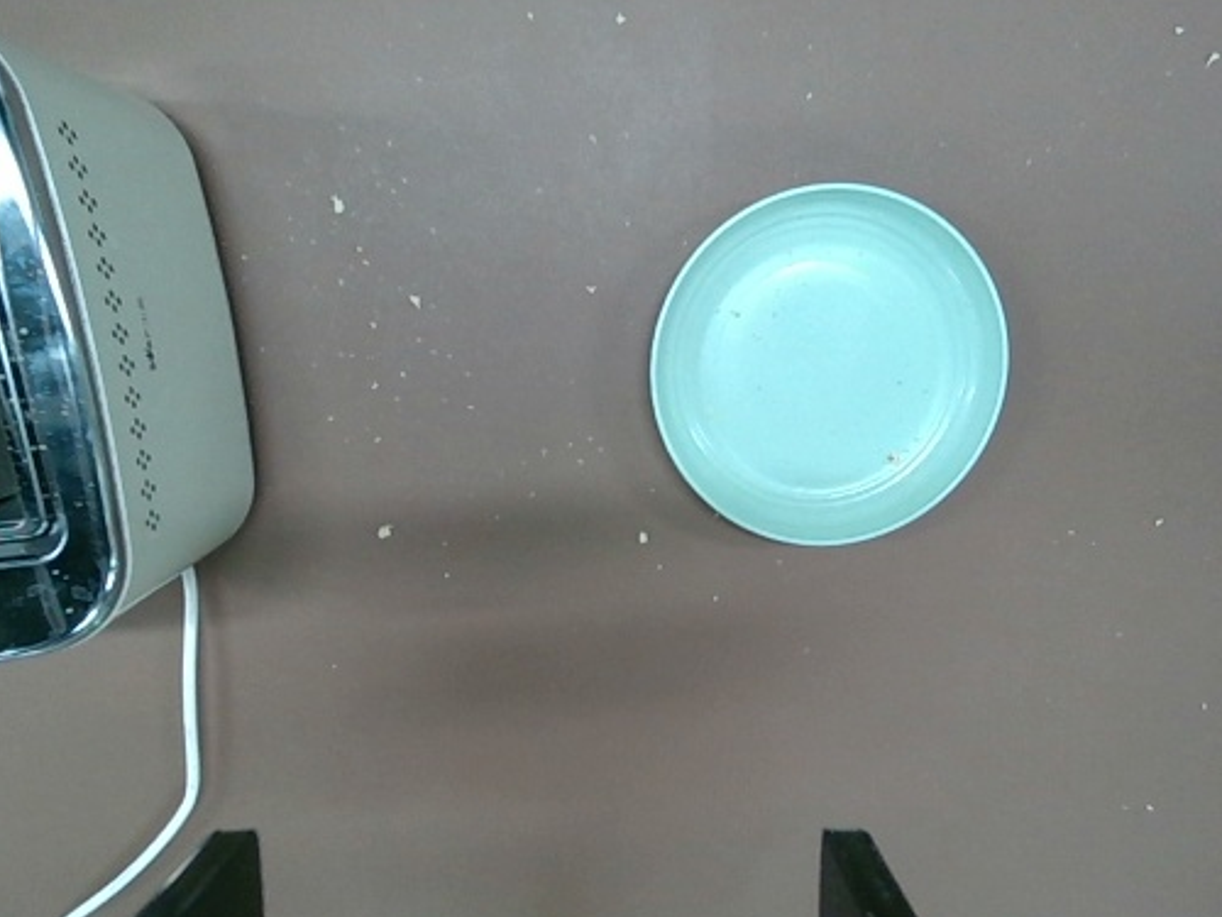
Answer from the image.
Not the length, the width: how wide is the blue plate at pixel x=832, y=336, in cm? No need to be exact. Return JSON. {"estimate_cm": 20}
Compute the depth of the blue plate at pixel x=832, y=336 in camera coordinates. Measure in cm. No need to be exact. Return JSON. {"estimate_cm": 53}
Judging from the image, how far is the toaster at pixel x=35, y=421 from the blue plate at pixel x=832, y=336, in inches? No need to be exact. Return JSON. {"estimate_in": 15}
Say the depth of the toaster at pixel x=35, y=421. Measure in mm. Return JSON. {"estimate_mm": 355}
